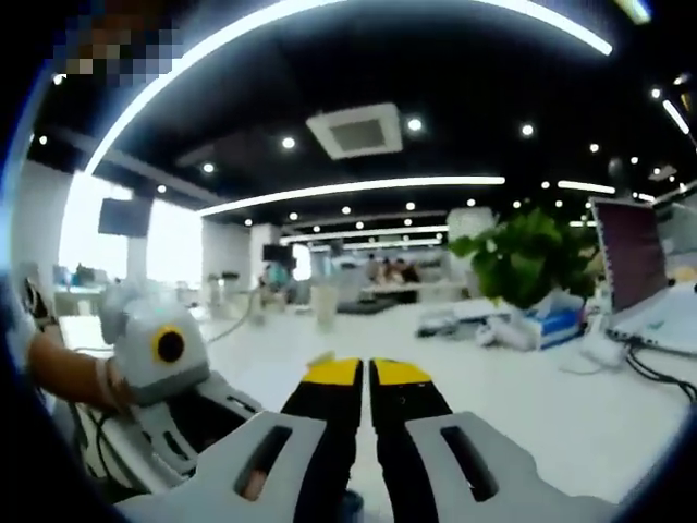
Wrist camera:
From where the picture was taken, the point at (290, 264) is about 15 feet away.
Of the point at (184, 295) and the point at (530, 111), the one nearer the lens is the point at (530, 111).
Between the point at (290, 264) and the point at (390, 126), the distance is 10 feet.
